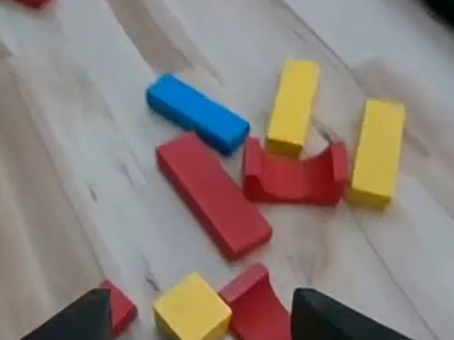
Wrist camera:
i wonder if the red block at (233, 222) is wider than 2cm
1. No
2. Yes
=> 2
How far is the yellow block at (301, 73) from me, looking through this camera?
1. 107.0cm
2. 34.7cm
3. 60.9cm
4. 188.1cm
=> 2
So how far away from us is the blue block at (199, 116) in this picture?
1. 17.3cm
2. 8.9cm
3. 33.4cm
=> 3
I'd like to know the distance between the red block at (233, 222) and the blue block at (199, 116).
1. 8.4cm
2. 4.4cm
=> 1
